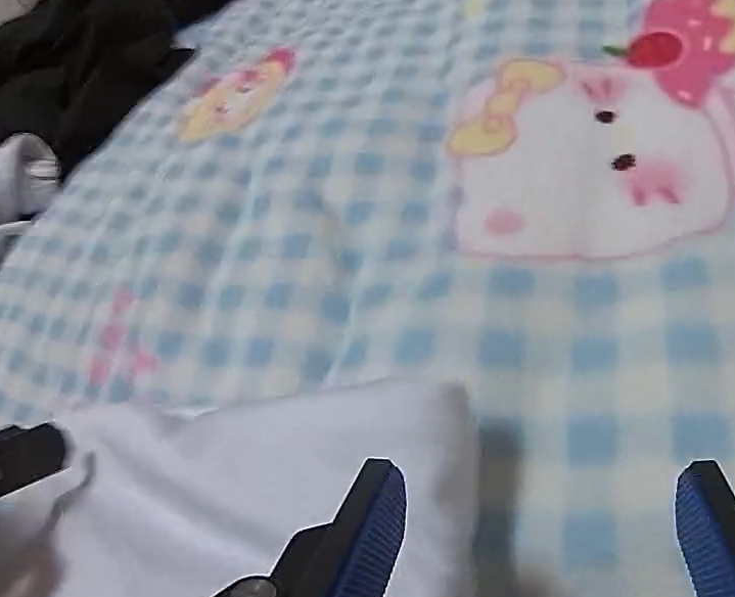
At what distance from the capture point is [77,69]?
50.6 cm

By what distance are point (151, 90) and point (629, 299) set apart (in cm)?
47.4

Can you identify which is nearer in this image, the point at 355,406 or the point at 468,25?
the point at 355,406

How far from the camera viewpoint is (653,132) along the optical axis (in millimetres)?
236

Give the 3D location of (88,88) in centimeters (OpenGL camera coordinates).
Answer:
(-25.4, 17.7, -49.1)

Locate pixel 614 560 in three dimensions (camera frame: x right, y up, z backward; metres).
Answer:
(0.057, -0.064, -0.134)

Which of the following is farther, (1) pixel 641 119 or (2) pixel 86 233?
(2) pixel 86 233

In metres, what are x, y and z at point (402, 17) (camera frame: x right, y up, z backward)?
(0.016, 0.198, -0.417)

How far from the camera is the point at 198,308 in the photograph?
0.296m

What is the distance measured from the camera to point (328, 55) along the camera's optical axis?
419 mm

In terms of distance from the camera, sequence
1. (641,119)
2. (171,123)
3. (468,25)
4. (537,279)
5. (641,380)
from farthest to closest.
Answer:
1. (171,123)
2. (468,25)
3. (641,119)
4. (537,279)
5. (641,380)

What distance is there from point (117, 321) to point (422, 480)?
0.757ft

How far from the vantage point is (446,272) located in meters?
0.228

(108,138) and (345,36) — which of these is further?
(108,138)

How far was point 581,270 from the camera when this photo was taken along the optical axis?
202mm

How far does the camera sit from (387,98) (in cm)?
34.3

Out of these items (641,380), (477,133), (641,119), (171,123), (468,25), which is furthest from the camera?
(171,123)

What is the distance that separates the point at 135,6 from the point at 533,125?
420mm

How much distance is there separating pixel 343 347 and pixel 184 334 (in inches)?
3.68

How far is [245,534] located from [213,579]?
0.67 inches

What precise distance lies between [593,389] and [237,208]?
22.7 cm

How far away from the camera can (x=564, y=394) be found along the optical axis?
17.0cm

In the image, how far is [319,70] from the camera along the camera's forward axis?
1.337 feet
